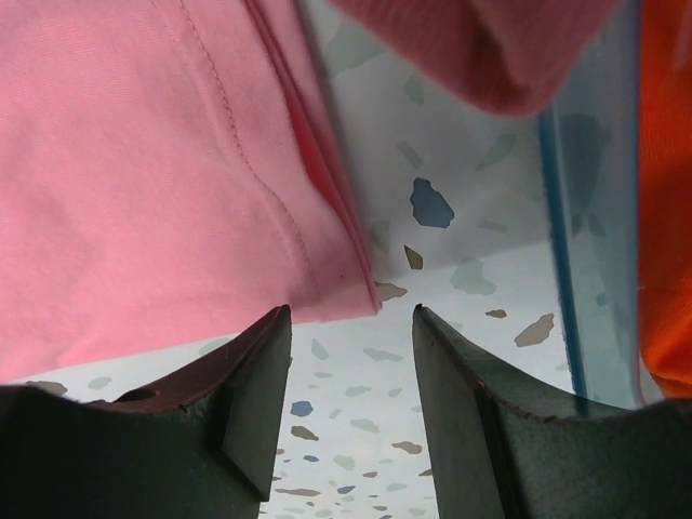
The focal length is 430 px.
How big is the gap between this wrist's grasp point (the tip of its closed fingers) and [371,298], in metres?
0.020

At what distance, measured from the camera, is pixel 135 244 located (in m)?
0.153

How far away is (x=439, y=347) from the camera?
104mm

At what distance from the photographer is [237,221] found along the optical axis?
14.7cm

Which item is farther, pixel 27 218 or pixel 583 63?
pixel 27 218

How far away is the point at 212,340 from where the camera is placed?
19.0 centimetres

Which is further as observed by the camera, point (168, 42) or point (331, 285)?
point (331, 285)

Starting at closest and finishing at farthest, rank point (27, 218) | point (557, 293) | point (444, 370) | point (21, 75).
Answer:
point (444, 370) < point (21, 75) < point (27, 218) < point (557, 293)

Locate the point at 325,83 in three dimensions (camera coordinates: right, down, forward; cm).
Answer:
(-0.8, -5.1, 11.9)

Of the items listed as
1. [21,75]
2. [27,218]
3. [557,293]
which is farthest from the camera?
[557,293]

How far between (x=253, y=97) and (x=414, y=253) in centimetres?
7.7

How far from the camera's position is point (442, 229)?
15.0cm

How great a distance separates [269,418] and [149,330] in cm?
9.4

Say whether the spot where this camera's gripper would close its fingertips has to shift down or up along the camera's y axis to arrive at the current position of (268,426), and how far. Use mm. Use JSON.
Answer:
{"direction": "down", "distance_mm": 24}

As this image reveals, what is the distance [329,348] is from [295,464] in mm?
119

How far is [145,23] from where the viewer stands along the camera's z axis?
109mm

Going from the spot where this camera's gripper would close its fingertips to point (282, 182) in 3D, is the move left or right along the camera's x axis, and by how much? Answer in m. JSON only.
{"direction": "left", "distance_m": 0.021}

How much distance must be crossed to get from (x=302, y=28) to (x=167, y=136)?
0.052 meters

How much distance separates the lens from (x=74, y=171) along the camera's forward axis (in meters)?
0.135

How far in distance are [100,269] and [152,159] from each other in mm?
54

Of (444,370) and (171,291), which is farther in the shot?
(171,291)

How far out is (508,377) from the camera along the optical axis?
0.084 m

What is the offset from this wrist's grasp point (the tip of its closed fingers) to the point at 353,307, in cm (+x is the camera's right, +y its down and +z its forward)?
(0.1, -0.1, 2.1)

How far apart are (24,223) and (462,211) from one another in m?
0.151

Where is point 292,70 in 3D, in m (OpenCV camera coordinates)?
(-0.017, -0.053, 0.115)

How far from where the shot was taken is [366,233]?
0.152 metres

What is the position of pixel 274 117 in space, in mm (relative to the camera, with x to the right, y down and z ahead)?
(-23, -42, 121)
